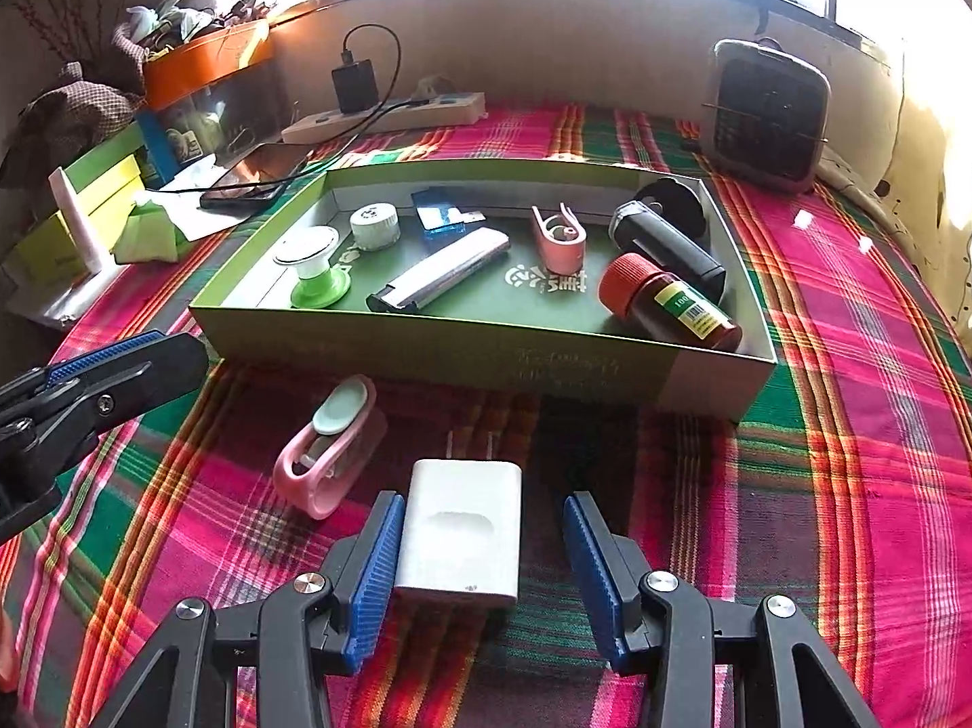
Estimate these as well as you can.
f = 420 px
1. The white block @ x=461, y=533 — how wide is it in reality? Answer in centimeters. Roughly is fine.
3 cm
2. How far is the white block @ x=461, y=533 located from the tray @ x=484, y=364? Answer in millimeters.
62 mm
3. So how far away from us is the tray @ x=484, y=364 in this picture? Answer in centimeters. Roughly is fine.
15 cm
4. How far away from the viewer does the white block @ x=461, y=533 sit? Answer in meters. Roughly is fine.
0.11 m
